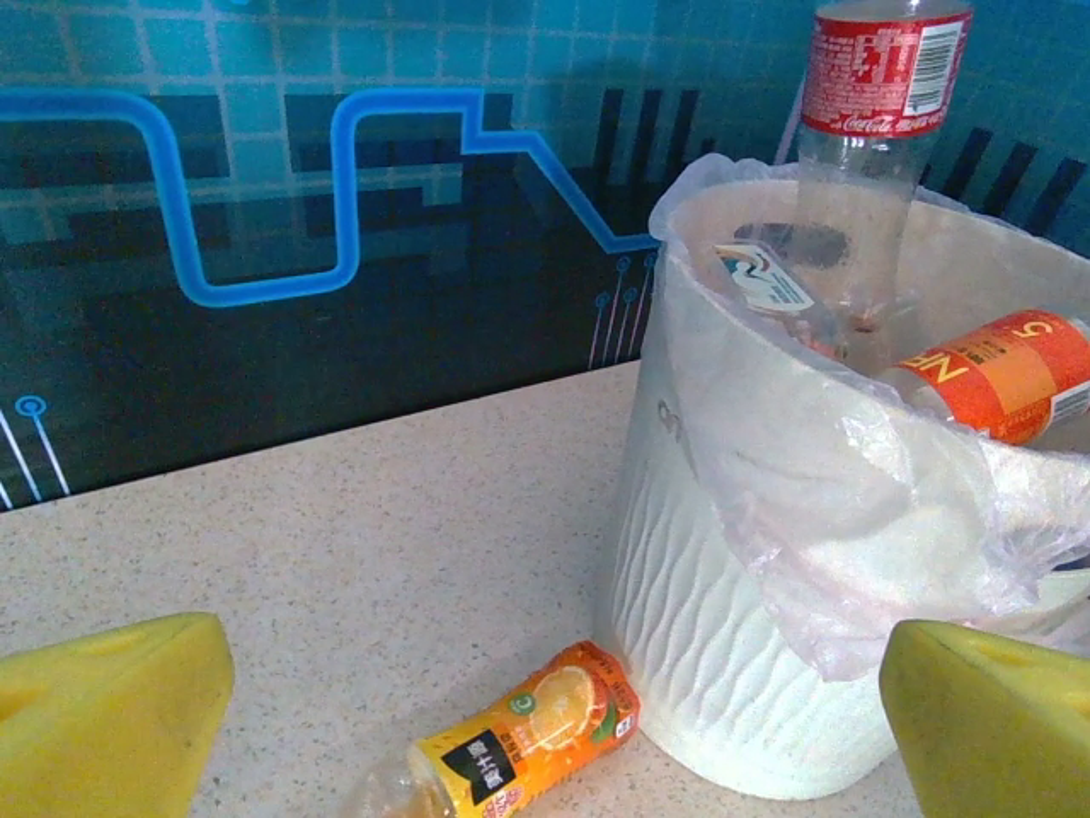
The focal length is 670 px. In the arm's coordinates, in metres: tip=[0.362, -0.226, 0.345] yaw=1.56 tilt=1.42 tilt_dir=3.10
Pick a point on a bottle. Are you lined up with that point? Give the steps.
Bottle: pixel (1012, 379)
Where the gripper would land if lowered straight down: below the image
Offset right in the image ≈ 0.211 m
Offset up in the image ≈ 0.188 m
Image right, in the arm's axes = (cos(yaw), sin(yaw)) = (cos(1.56), sin(1.56)) = (0.011, 1.000)
Image up, in the arm's axes = (-sin(yaw), cos(yaw)) = (-1.000, 0.011)
Move = offset right × image right + offset up × image up = 0.211 × (0.011, 1.000) + 0.188 × (-1.000, 0.011) = (-0.186, 0.213) m
Target = tip + move = (0.362, -0.226) + (-0.186, 0.213) = (0.176, -0.013) m
Distance to move = √((-0.186)² + 0.213²) = 0.283 m
Lined up (within 0.02 m)? 0.283 ≥ 0.02, so no
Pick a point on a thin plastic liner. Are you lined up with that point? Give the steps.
Thin plastic liner: pixel (872, 515)
Where the gripper would land if lowered straight down: below the image
Offset right in the image ≈ 0.122 m
Offset up in the image ≈ 0.110 m
Image right, in the arm's axes = (cos(yaw), sin(yaw)) = (cos(1.56), sin(1.56)) = (0.011, 1.000)
Image up, in the arm's axes = (-sin(yaw), cos(yaw)) = (-1.000, 0.011)
Move = offset right × image right + offset up × image up = 0.122 × (0.011, 1.000) + 0.110 × (-1.000, 0.011) = (-0.109, 0.123) m
Target = tip + move = (0.362, -0.226) + (-0.109, 0.123) = (0.253, -0.103) m
Distance to move = √((-0.109)² + 0.123²) = 0.164 m
Lined up (within 0.02 m)? 0.164 ≥ 0.02, so no
